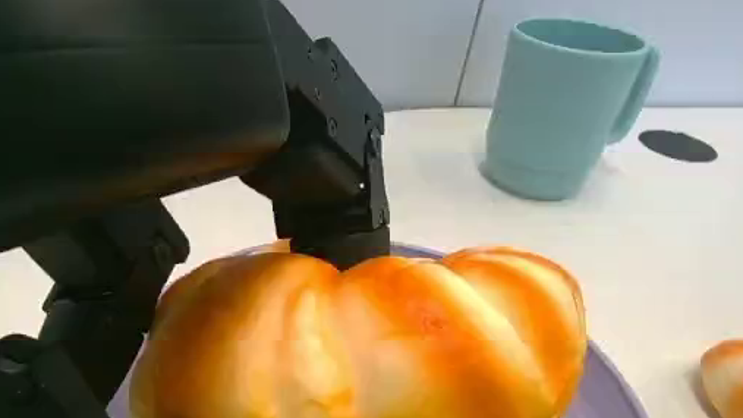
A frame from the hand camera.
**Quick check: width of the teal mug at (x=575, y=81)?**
8.6cm

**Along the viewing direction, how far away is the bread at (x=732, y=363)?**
23.5cm

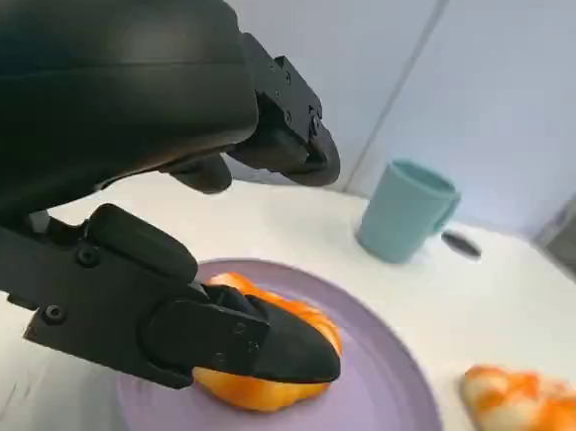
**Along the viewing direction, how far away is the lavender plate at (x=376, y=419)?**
24.7cm

